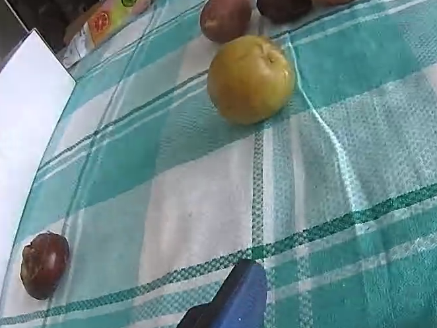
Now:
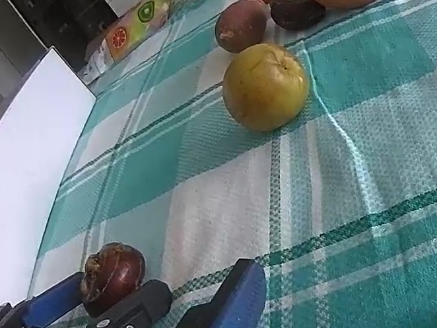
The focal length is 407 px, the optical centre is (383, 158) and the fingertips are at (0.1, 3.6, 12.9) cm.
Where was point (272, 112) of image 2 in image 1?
[255, 105]
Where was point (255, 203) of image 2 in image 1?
[238, 196]
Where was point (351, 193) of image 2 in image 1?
[335, 190]
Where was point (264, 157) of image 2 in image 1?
[247, 150]
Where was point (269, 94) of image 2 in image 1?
[254, 87]
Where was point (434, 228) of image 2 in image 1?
[417, 228]
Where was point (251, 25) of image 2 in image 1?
[236, 15]
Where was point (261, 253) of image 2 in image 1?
[243, 247]
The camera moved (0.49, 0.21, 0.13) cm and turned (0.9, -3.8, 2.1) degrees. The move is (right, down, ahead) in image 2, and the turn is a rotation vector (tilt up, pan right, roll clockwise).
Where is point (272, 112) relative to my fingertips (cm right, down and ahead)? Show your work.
Match in image 1: (255, 105)
Lens distortion: too large to triangulate
Depth by eye ≈ 20.7 cm
Right of the camera ≈ -5.9 cm
Down from the camera ≈ -2.4 cm
Offset = (right, down, depth) - fingertips = (-5.9, -2.4, 20.7) - (0.1, 3.6, 12.9) = (-6.0, -6.0, 7.8) cm
Would closing now pinch that exact spot? no
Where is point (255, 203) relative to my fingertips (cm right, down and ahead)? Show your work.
Match in image 1: (238, 196)
Lens distortion: too large to triangulate
Depth by eye ≈ 19.7 cm
Right of the camera ≈ -6.4 cm
Down from the camera ≈ 2.2 cm
Offset = (right, down, depth) - fingertips = (-6.4, 2.2, 19.7) - (0.1, 3.6, 12.9) = (-6.5, -1.4, 6.8) cm
Would closing now pinch that exact spot? no
